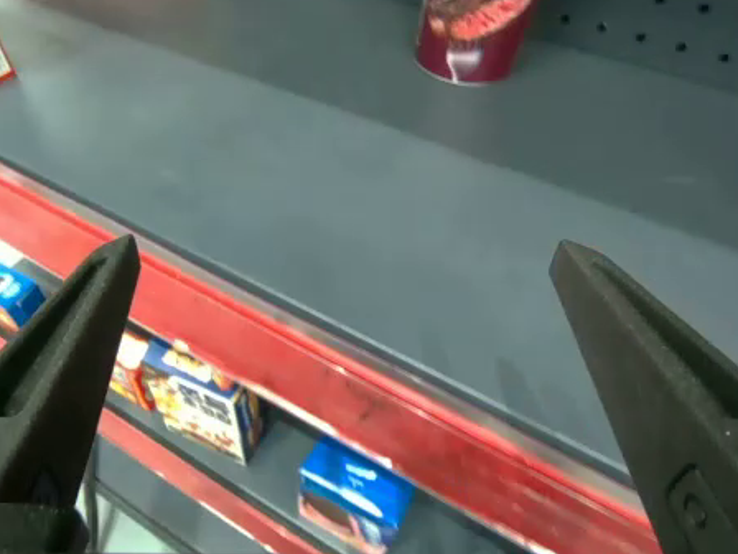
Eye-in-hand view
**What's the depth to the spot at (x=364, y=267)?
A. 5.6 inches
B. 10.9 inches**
B

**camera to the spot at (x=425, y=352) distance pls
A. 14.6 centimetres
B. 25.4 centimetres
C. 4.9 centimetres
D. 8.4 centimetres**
B

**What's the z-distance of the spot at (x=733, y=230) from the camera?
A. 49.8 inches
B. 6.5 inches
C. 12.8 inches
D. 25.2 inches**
C

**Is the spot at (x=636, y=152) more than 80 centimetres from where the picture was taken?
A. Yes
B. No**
B

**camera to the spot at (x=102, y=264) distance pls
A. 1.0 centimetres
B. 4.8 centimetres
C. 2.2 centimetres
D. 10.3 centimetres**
D

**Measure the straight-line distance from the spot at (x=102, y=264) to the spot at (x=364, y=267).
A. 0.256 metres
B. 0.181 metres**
B

